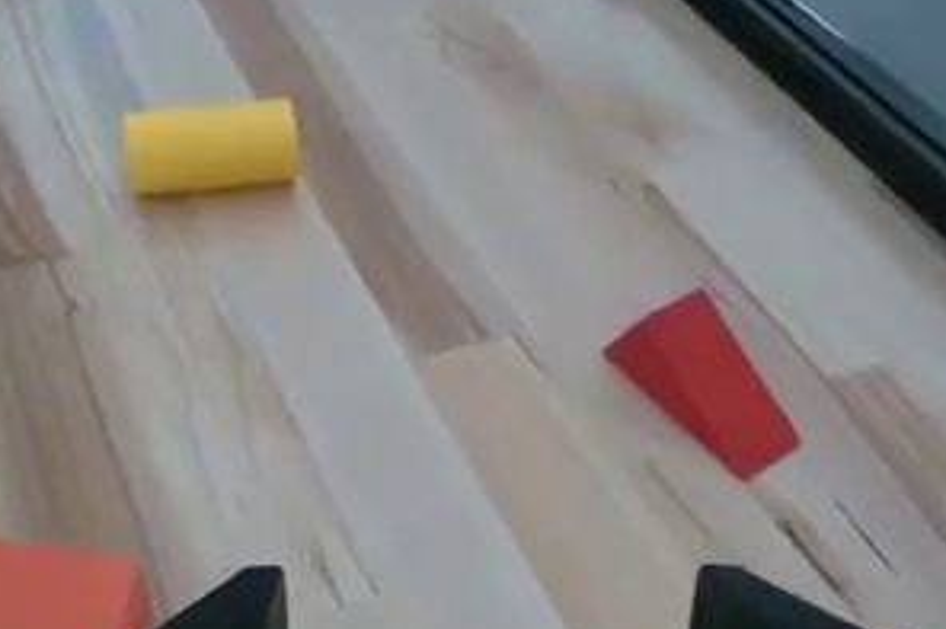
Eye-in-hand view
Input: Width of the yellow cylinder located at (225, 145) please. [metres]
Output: around 0.029 m
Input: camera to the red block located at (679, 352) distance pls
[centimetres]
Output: around 32.7 cm
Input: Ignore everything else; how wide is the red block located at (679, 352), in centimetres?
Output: around 3.0 cm
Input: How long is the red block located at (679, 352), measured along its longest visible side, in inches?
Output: around 2.4 in
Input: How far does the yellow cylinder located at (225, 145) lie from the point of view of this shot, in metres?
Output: around 0.370 m
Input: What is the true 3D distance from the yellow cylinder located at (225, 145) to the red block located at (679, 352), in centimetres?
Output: around 17.5 cm
